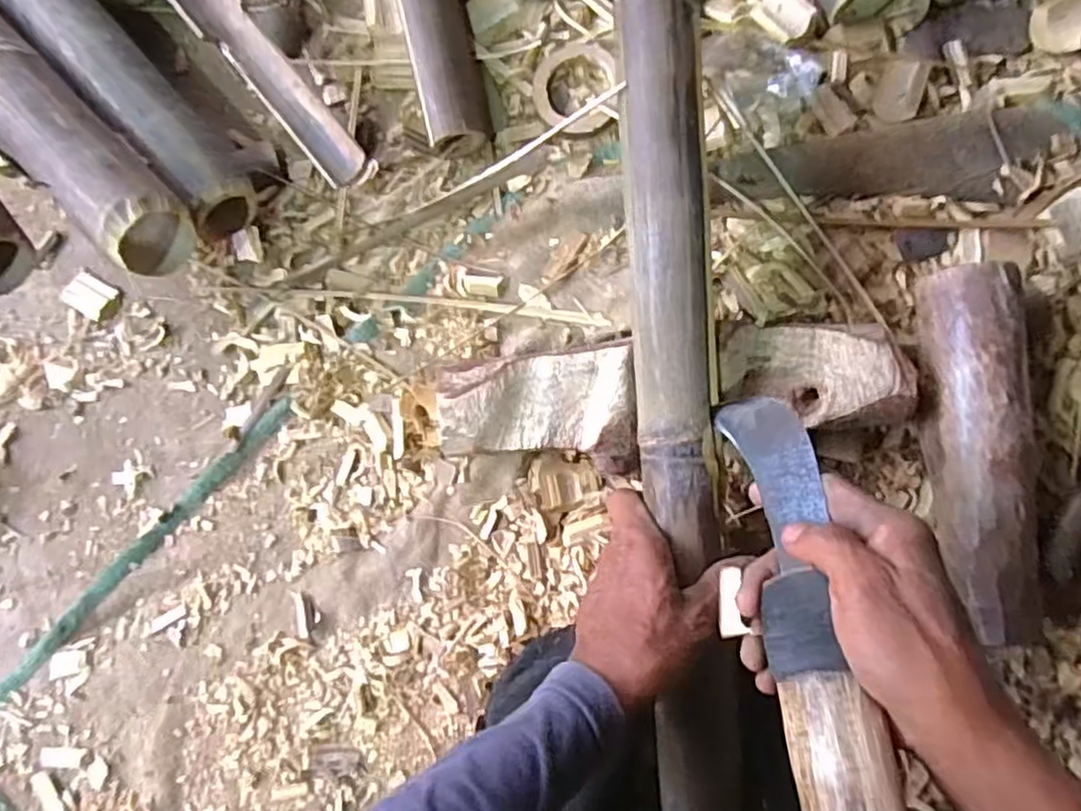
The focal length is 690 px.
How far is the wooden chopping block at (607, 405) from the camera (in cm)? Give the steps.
Opposite edges: (438, 440), (911, 363)
Real span ≈ 34.5 cm
Apparent span = √((911 − 438)² + (440 − 363)²) = 479 px
Distance from the camera = focal length × real span ÷ apparent span = 690 × 34.5 ÷ 479 = 49.7 cm
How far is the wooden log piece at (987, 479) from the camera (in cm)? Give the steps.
Opposite edges: (963, 263), (995, 649)
Real span ≈ 26.7 cm
Apparent span = √((995 − 963)² + (649 − 263)²) = 387 px
Distance from the camera = focal length × real span ÷ apparent span = 690 × 26.7 ÷ 387 = 47.6 cm
